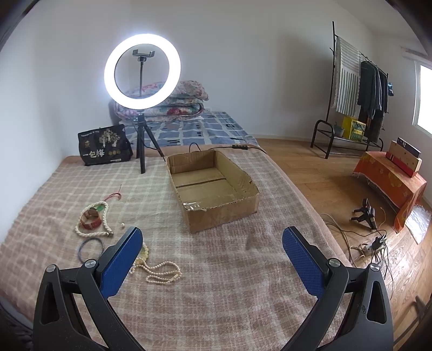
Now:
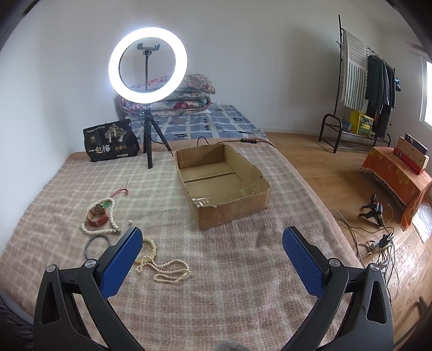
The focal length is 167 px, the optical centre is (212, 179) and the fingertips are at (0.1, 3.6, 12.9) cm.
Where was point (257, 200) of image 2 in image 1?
[246, 204]
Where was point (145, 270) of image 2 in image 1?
[137, 271]
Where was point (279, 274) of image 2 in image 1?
[268, 276]
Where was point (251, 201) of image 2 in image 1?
[240, 205]
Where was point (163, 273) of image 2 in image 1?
[155, 275]
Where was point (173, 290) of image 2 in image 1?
[165, 291]
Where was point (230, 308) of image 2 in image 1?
[220, 309]
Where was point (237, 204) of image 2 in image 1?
[226, 208]
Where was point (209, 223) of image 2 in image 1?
[200, 226]
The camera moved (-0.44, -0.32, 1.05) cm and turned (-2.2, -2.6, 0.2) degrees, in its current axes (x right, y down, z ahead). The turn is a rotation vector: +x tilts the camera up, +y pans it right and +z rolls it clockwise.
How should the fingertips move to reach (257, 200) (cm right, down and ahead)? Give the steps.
In image 1: (246, 204)
Lens distortion: small
With the camera's turn undone = (246, 204) rotated by (2.2, 2.6, -0.2) degrees = (254, 198)
Parallax in x = 254 − 257 = -3 px, too small to triangulate
Depth ≈ 32.0 cm
Right of the camera ≈ 8.9 cm
Down from the camera ≈ 4.1 cm
From the fingertips = (right, down, depth) − fingertips = (8.9, 4.1, 32.0) − (0.1, 3.6, 12.9) = (8.8, 0.5, 19.1) cm
If I closed now, would that point be between the fingertips? no
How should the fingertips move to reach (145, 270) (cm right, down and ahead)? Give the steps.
In image 1: (137, 271)
Lens distortion: too large to triangulate
Depth ≈ 24.3 cm
Right of the camera ≈ -11.8 cm
Down from the camera ≈ 15.8 cm
From the fingertips = (right, down, depth) − fingertips = (-11.8, 15.8, 24.3) − (0.1, 3.6, 12.9) = (-11.9, 12.2, 11.4) cm
If I closed now, would that point be between the fingertips? no
